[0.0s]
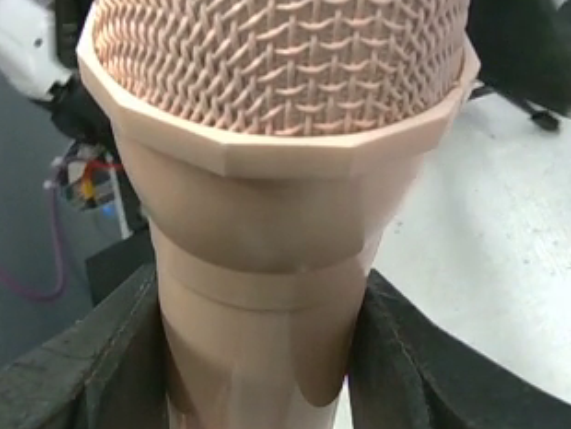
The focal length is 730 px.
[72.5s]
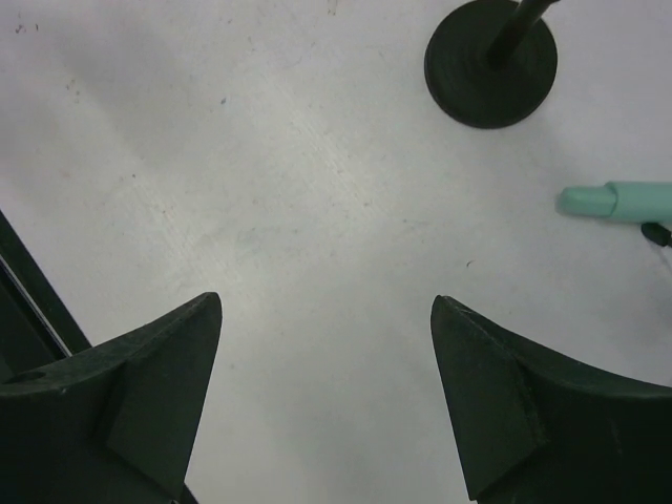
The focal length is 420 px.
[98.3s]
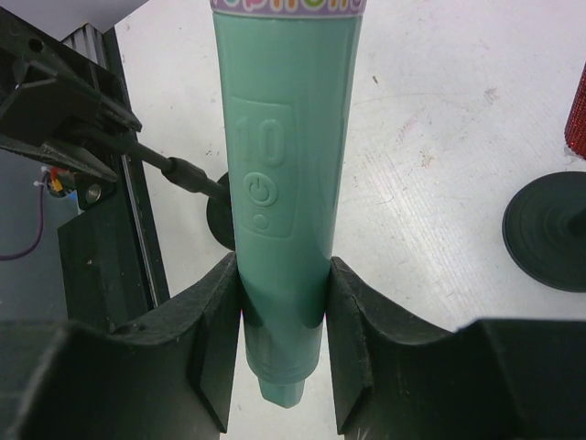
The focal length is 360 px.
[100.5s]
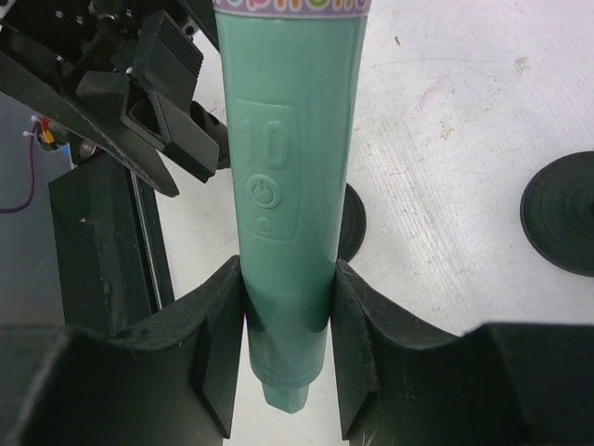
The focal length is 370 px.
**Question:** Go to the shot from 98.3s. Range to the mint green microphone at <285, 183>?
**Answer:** about 9.3cm

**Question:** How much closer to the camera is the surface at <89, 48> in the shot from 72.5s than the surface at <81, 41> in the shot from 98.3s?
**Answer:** 31.3cm

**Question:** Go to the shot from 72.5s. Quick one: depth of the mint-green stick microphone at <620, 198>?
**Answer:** about 32.2cm

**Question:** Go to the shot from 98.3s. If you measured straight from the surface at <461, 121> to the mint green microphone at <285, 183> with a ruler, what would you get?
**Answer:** about 36.0cm

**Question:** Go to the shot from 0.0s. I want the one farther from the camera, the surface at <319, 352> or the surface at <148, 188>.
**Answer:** the surface at <319, 352>

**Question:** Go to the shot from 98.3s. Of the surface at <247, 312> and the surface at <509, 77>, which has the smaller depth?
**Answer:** the surface at <247, 312>

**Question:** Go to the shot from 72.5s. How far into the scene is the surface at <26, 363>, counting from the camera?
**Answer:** about 36.5cm

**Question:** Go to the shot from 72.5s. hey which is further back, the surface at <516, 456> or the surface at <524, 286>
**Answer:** the surface at <524, 286>

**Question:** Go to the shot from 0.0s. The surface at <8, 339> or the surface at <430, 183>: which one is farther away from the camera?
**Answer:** the surface at <8, 339>

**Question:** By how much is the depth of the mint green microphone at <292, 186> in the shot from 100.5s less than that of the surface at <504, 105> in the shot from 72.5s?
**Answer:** 24.5cm

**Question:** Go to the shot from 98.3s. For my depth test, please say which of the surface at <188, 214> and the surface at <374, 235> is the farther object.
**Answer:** the surface at <188, 214>

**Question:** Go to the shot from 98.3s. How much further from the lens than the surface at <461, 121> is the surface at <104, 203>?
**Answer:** about 15.4cm

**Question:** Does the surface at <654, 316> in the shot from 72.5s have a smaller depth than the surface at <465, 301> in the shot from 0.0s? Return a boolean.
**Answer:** true

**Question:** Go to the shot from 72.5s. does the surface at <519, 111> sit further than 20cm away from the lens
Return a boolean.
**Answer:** true

